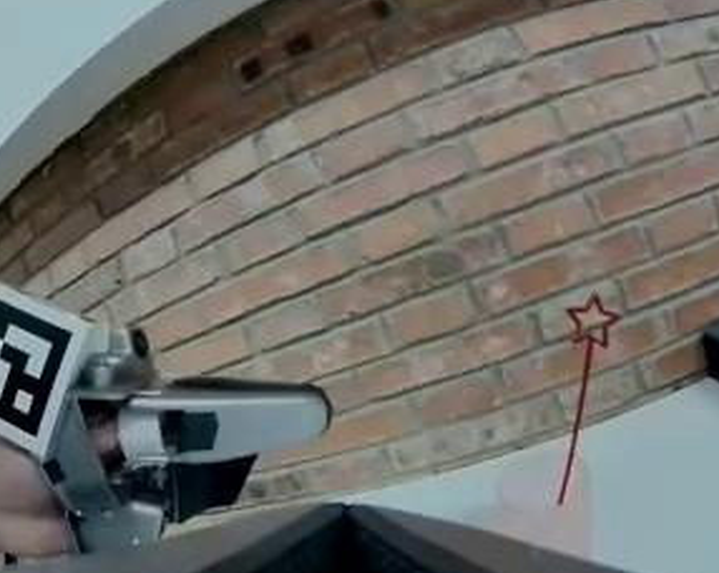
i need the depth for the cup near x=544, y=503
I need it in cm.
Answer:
About 26.0 cm.
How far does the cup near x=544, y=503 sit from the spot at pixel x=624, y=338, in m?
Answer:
About 0.285 m.
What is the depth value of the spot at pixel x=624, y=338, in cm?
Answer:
About 43.6 cm.
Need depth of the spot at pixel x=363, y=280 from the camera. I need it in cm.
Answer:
About 48.7 cm.
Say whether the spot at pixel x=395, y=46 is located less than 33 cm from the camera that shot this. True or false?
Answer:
False.
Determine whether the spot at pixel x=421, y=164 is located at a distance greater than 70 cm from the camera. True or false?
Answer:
False.
